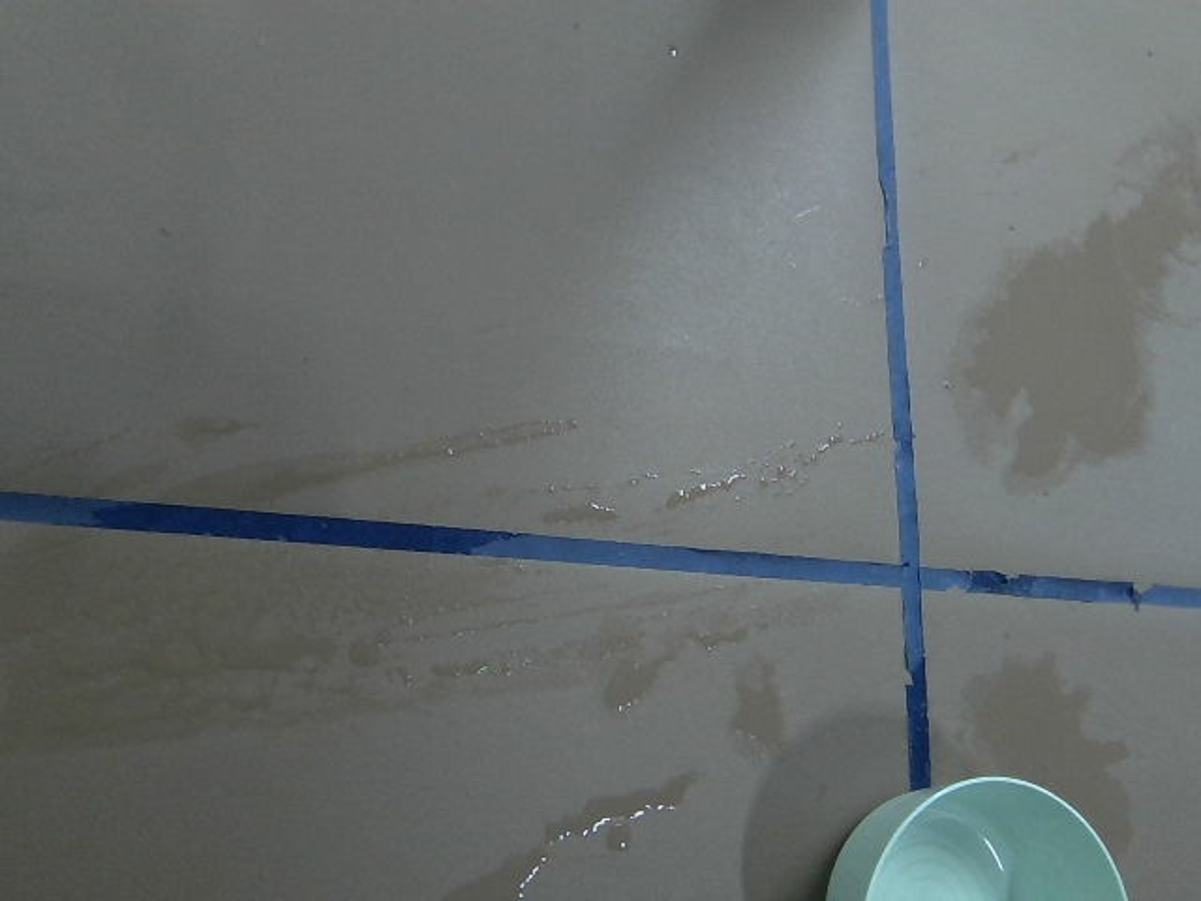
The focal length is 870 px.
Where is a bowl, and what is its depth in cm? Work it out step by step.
Position in the image: (995, 836)
Edges: (849, 839), (1098, 839)
Size in the image = 1098 - 849 = 249 px
Actual size: about 9.6 cm
Distance from the camera = focal length * actual size / size in the image = 870 * 9.6 / 249 = 33.5 cm
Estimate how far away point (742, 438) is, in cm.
37.9
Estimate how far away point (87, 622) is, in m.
0.293
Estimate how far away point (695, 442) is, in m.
0.372
